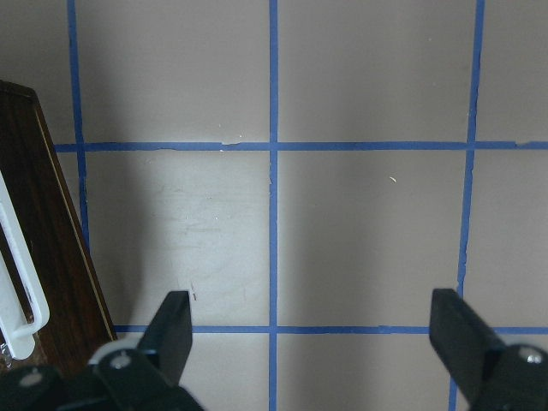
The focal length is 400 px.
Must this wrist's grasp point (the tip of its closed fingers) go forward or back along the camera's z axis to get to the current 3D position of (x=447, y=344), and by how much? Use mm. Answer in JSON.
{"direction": "back", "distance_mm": 29}

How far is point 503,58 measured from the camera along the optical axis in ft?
1.543

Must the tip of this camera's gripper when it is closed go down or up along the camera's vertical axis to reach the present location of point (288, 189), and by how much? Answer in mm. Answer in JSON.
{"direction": "up", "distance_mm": 56}

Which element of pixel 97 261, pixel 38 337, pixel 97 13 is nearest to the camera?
pixel 38 337

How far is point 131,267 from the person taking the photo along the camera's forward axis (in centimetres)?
50.7

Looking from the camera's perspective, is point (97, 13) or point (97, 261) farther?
point (97, 261)

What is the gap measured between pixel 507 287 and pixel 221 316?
36.8 cm

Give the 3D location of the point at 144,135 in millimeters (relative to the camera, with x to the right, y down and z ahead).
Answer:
(-166, -83, 486)

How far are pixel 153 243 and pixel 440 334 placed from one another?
16.73 inches

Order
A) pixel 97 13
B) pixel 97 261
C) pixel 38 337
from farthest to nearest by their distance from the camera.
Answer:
pixel 97 261
pixel 97 13
pixel 38 337

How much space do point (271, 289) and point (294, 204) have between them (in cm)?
11.4

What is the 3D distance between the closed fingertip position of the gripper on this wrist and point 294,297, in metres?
0.363

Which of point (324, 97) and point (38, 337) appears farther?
point (324, 97)

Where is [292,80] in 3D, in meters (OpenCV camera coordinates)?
(0.013, -0.147, 0.475)

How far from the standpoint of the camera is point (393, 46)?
46.9 centimetres

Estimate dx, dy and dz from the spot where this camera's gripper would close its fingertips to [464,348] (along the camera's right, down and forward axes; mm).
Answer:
(43, 4, -41)

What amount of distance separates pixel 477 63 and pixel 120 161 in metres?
0.443

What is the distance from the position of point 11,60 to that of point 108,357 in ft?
1.667

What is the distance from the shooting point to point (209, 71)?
0.475 meters

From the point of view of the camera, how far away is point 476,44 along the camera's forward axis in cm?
46.8

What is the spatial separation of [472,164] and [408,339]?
236 mm

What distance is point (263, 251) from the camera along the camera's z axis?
0.505 metres

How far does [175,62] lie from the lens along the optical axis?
47.4 centimetres

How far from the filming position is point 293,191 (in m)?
0.494

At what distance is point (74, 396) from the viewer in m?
0.097

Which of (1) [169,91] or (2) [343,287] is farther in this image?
(2) [343,287]

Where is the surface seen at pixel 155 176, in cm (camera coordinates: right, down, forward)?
(-15.4, -3.3, 49.2)
